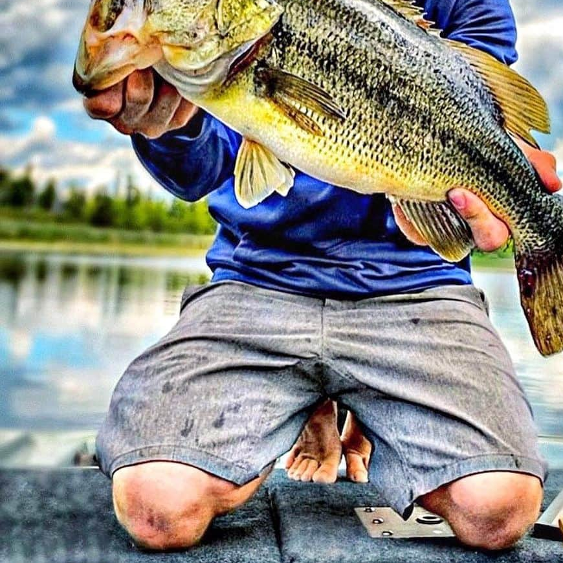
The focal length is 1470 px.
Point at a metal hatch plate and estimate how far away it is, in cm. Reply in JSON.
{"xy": [402, 527], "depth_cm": 194.3}
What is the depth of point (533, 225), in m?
1.84
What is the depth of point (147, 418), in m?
1.83
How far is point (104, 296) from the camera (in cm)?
223.6
